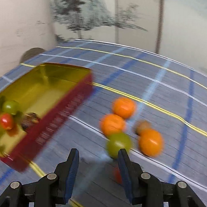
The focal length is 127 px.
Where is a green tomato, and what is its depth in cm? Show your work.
Location: (117, 144)
Edges: (106, 150), (129, 136)
Span in the image = √((129 − 106)² + (150 − 136)²) = 27 px
Physical span ≈ 3.6 cm
Depth = focal length × physical span / span in the image = 127 × 3.6 / 27 = 16.9 cm
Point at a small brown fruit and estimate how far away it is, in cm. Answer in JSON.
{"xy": [142, 126], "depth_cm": 18.4}
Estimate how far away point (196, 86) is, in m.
0.288
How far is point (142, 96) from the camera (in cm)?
26.0
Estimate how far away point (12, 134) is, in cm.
20.9
